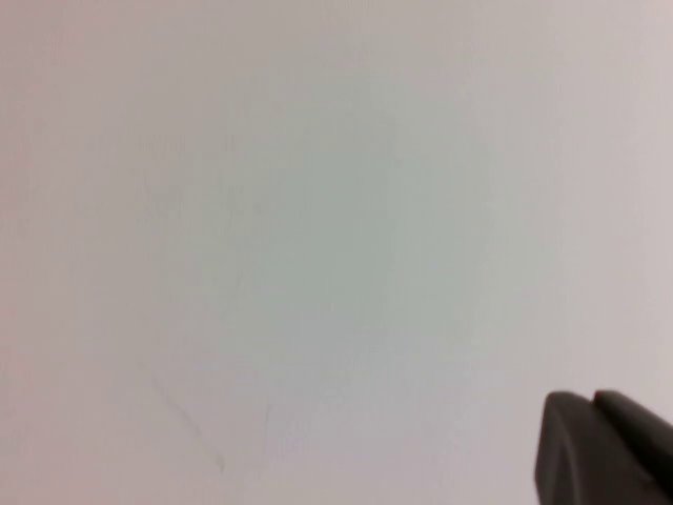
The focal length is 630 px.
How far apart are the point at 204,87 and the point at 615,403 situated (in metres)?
0.478

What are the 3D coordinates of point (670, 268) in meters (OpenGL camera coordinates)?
(0.287, -0.007, -0.538)

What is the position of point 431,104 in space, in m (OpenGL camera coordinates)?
(0.085, 0.130, -0.528)

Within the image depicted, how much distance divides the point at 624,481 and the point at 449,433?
50.2 cm

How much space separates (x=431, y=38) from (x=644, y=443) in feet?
1.561

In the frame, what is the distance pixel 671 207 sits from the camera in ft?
1.740

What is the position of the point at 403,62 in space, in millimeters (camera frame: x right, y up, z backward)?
(61, 162, -522)

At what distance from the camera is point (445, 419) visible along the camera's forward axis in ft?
1.844

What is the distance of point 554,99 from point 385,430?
315 mm

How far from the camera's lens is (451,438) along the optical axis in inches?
22.14

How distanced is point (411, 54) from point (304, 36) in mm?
89

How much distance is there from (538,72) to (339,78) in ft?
0.532

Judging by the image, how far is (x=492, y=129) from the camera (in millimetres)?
529

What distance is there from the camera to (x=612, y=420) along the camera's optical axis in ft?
0.323

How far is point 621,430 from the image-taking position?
0.311ft

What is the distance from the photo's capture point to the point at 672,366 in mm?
546

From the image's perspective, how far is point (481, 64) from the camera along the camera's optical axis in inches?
20.48

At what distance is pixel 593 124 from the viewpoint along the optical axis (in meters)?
0.524
